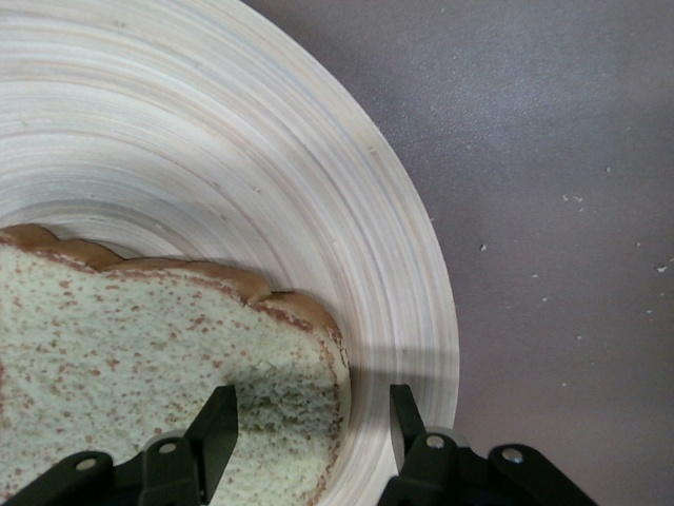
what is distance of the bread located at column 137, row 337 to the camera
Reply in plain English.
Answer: The depth of the bread located at column 137, row 337 is 151mm.
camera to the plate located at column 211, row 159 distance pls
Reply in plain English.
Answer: Seen from the camera, the plate located at column 211, row 159 lies at a depth of 146mm.
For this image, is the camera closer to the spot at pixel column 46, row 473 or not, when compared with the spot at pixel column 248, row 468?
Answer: Yes
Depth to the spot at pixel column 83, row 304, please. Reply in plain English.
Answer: From the lens, the spot at pixel column 83, row 304 is about 147mm away.
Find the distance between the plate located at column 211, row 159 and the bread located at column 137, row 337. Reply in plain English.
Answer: The distance separating the plate located at column 211, row 159 and the bread located at column 137, row 337 is roughly 71mm.
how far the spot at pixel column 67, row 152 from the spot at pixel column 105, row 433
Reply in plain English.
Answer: Measured point to point, the spot at pixel column 67, row 152 and the spot at pixel column 105, row 433 are 110mm apart.
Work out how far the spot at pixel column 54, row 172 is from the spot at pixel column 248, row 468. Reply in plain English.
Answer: Between the spot at pixel column 54, row 172 and the spot at pixel column 248, row 468, the distance is 138mm.
